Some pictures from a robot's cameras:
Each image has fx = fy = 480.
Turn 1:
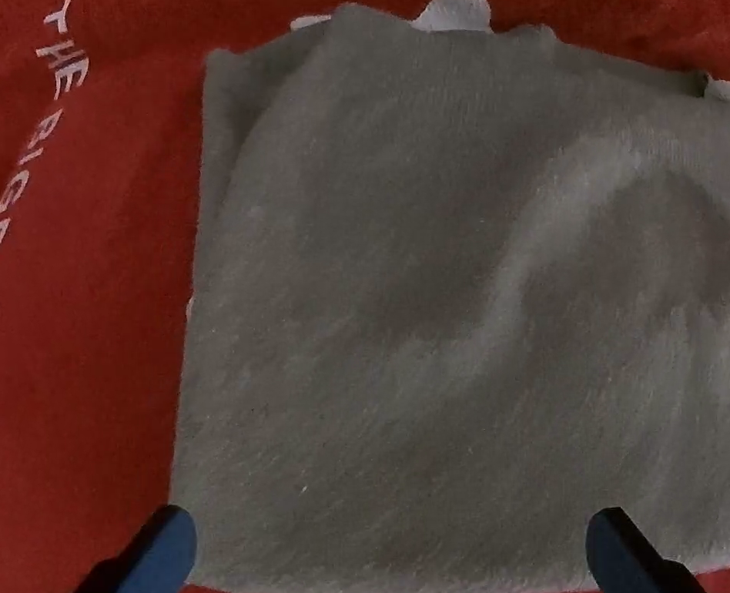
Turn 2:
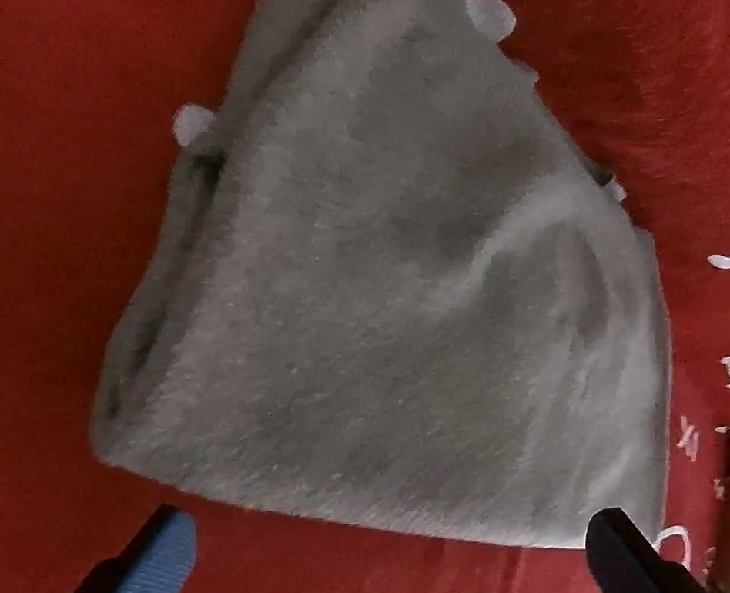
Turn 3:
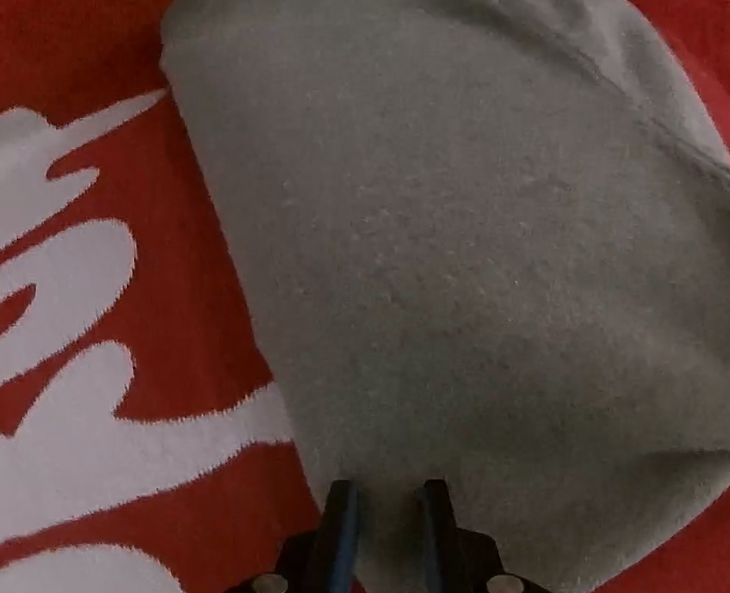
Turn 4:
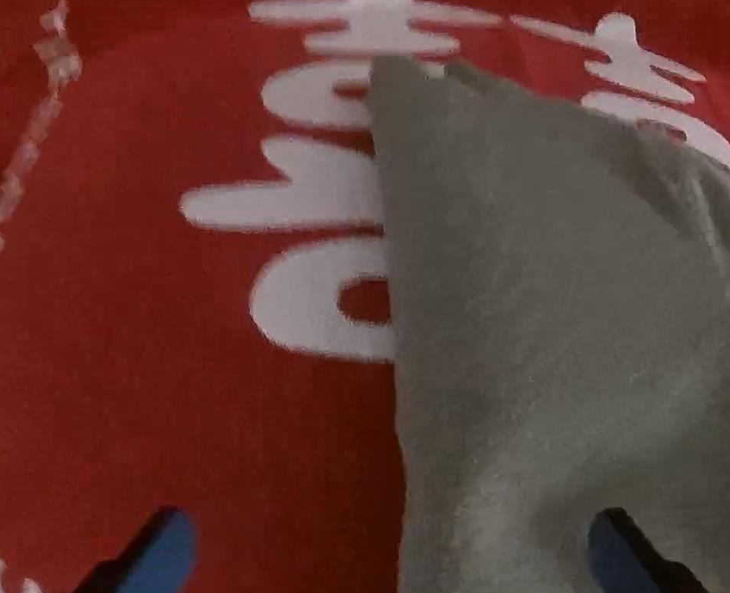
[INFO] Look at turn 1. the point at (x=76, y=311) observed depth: 197 millimetres.
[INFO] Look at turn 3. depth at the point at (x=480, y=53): 184 millimetres.
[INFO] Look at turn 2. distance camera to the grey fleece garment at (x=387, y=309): 172 millimetres.
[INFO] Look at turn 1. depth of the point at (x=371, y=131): 208 millimetres.
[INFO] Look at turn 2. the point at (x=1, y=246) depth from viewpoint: 102 millimetres.
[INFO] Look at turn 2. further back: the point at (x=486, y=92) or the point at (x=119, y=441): The point at (x=486, y=92).
